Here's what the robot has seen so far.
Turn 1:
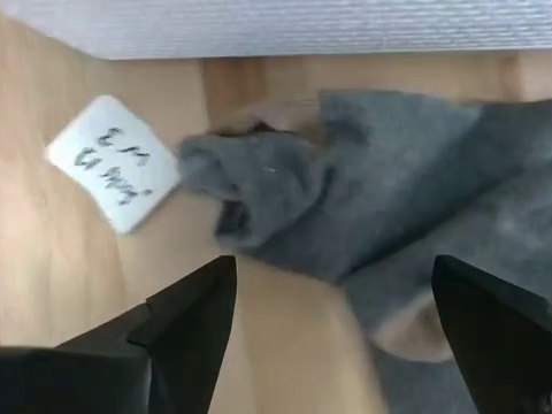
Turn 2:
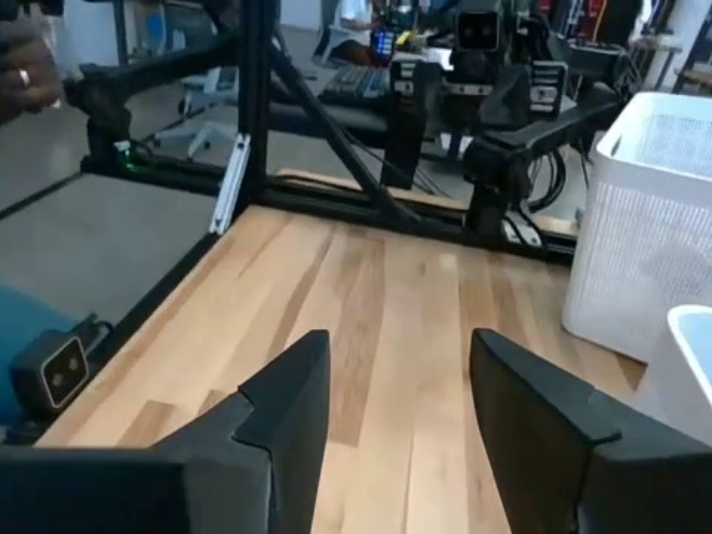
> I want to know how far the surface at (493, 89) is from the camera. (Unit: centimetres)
The depth of the surface at (493, 89) is 47 cm.
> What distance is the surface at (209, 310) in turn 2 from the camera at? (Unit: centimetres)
Measured from the camera, the surface at (209, 310) in turn 2 is 51 cm away.
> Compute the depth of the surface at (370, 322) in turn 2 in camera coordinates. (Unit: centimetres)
From the lens, the surface at (370, 322) in turn 2 is about 53 cm away.
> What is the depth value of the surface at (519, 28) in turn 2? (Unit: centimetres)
The range from the camera to the surface at (519, 28) in turn 2 is 54 cm.
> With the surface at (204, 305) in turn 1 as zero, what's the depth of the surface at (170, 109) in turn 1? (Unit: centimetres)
Taking the surface at (204, 305) in turn 1 as the reference, the surface at (170, 109) in turn 1 is farther away by 6 cm.
